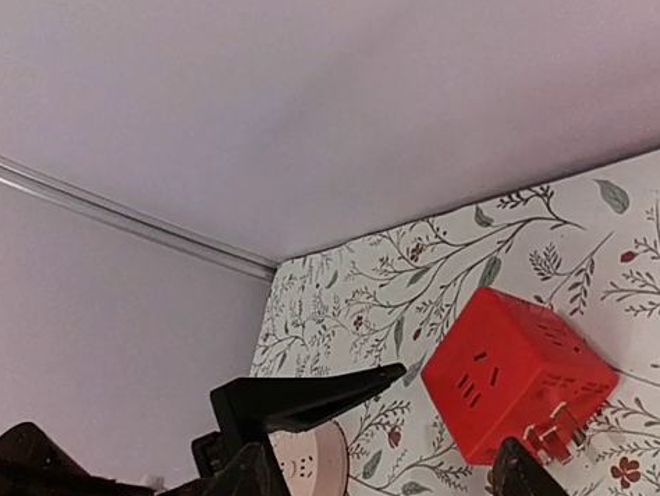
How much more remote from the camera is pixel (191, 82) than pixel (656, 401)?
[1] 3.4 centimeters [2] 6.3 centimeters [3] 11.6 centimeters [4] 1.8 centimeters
3

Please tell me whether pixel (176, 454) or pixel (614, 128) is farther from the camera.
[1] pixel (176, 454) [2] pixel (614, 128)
1

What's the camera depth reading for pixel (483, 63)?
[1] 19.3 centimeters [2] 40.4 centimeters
1

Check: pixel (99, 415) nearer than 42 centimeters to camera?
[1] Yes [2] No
2

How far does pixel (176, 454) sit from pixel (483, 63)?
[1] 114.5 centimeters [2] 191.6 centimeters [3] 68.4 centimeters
3

